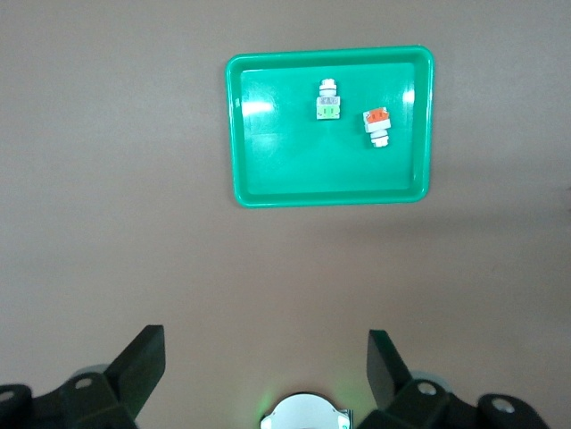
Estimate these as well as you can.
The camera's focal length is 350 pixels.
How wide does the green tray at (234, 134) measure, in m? Approx. 0.337 m.
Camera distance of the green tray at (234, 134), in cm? Approx. 58.6 cm.
